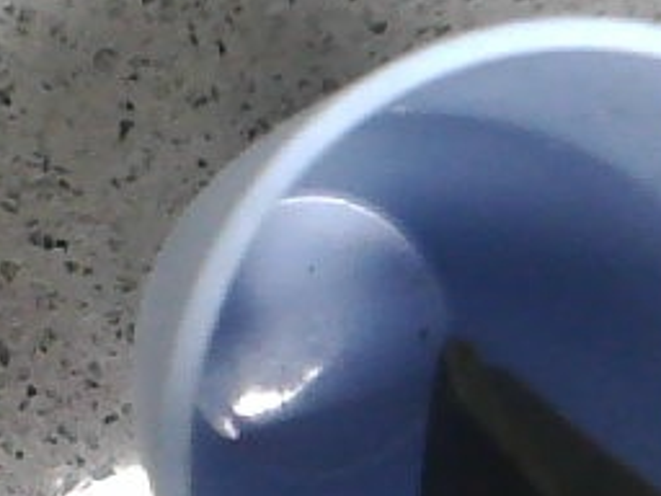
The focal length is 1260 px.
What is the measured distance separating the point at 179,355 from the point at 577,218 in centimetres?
8.1

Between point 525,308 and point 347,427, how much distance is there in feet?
0.133

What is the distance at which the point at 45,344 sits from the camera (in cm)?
20.5

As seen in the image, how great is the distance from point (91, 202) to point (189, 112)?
0.022 m

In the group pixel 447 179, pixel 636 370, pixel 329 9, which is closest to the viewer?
pixel 636 370

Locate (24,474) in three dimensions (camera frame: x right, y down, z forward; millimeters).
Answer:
(-50, 37, 205)

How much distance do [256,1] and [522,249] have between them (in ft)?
0.205

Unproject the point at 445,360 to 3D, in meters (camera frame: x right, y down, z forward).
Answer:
(0.010, 0.010, 0.120)

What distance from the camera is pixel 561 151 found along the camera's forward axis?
0.162 meters

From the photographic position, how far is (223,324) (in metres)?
0.213

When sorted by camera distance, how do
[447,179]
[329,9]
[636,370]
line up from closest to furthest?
[636,370], [447,179], [329,9]

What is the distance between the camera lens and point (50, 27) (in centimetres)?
20.4

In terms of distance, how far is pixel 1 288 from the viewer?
0.667 ft

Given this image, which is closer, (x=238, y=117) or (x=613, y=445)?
(x=613, y=445)

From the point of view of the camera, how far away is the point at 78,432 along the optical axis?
207 millimetres

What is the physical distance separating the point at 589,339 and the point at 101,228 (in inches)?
3.12

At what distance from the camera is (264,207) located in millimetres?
107

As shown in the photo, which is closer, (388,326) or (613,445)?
(613,445)

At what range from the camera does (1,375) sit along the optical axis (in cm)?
20.4

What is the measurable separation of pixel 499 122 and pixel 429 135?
20 mm

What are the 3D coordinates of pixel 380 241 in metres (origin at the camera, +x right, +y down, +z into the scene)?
(0.009, -0.001, 0.219)

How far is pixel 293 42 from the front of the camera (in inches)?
8.45
